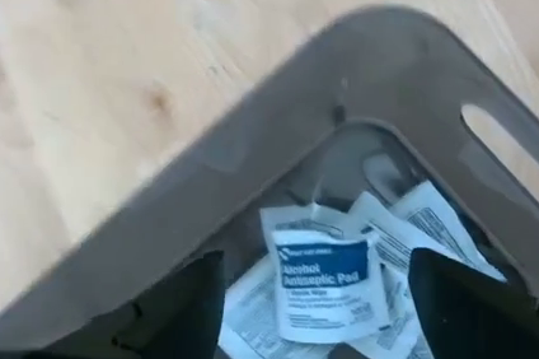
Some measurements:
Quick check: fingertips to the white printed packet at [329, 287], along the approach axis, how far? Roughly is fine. 5 cm
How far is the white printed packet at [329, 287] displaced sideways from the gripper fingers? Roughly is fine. right: 1 cm
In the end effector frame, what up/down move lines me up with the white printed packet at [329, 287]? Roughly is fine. down: 4 cm
